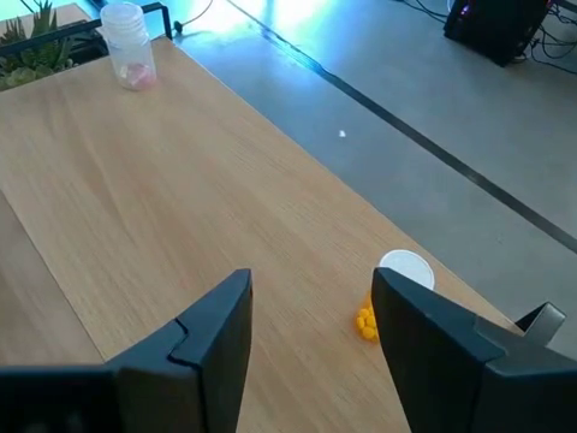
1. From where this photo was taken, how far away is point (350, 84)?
197 cm.
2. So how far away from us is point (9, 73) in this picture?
43 cm.
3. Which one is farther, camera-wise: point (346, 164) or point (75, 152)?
Point (346, 164).
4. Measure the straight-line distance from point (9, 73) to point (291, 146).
36 cm.
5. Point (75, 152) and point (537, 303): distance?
151 cm.
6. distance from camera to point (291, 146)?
31 cm.
